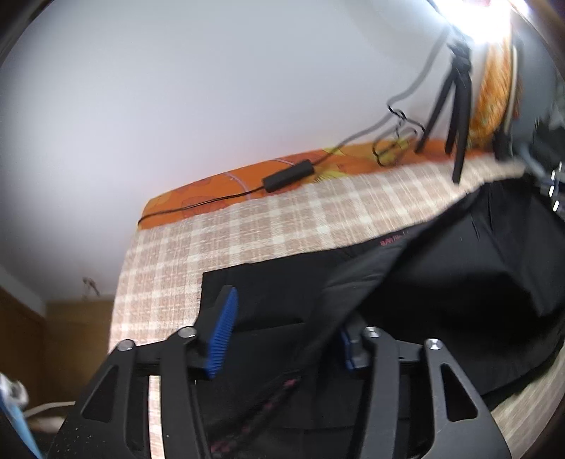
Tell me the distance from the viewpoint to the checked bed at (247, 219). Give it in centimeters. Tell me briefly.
Close to 24.9 cm.
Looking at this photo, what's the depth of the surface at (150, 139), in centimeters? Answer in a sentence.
I'd say 24.4 cm.
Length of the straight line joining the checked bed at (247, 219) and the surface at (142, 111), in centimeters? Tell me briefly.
Close to 20.5 cm.
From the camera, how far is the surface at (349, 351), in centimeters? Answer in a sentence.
It's 6.7 cm away.
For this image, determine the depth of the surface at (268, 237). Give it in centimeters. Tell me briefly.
Estimated at 22.8 cm.
